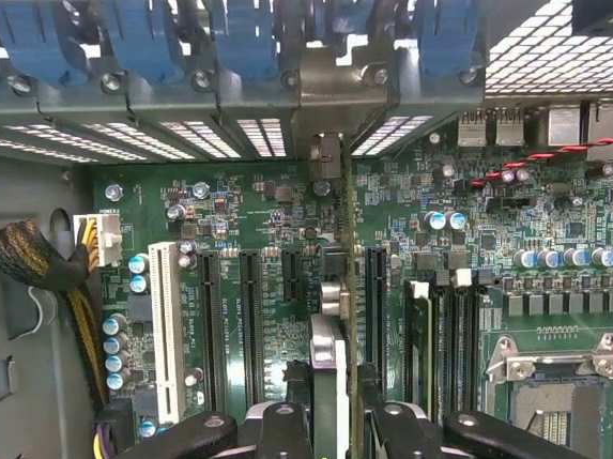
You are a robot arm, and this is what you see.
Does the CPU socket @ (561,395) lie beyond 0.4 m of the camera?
No.
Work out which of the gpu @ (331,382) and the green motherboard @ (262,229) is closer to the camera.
The gpu.
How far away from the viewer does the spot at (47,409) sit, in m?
0.173 m.
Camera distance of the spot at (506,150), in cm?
20.5 cm.
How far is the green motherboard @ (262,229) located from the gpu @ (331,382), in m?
0.097 m.
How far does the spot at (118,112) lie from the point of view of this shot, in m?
0.100 m.
